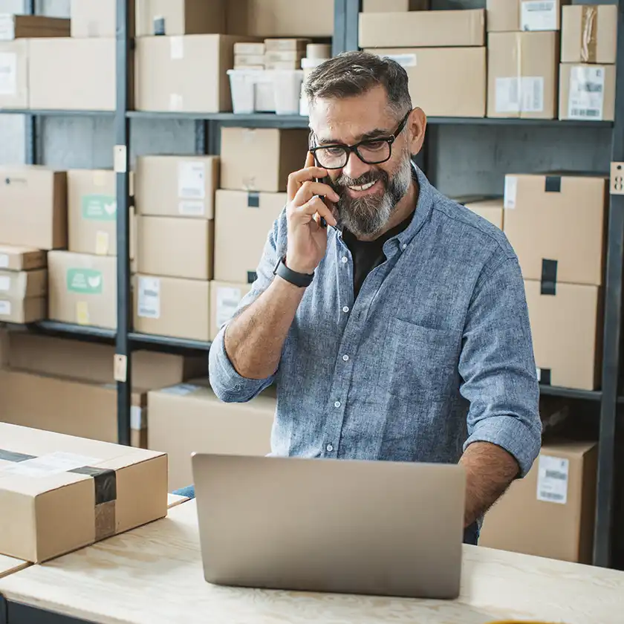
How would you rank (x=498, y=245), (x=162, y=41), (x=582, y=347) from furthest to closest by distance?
(x=162, y=41) → (x=582, y=347) → (x=498, y=245)

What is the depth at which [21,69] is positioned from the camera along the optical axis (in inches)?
141

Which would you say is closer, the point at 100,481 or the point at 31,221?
the point at 100,481

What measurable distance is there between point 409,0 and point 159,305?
1292 millimetres

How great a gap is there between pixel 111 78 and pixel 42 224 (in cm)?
58

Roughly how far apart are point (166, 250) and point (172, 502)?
1682 millimetres

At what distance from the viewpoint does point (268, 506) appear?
1.31 metres

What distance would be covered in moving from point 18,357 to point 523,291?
2.55 m

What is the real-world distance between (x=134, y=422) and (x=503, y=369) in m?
2.04

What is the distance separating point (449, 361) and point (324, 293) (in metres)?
0.27

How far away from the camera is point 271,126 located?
11.4 ft

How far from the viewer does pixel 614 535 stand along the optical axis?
128 inches

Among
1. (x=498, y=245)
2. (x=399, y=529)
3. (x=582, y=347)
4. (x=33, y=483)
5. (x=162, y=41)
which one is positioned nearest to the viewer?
(x=399, y=529)

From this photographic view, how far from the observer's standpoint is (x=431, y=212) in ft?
6.28

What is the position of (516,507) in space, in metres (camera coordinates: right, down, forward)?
(0.59, 0.56, 2.91)

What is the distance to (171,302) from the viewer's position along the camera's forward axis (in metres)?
3.41

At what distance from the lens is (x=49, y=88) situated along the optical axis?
3545 millimetres

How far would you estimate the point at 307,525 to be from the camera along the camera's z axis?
1.31 metres

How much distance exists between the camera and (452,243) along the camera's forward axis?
1869 millimetres

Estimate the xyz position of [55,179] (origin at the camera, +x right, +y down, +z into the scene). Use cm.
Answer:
(-89, -46, 352)

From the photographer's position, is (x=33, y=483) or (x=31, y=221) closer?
(x=33, y=483)

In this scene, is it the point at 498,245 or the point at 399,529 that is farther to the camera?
the point at 498,245

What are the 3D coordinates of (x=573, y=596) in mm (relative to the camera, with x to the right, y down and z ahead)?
(362, 394, 1400)
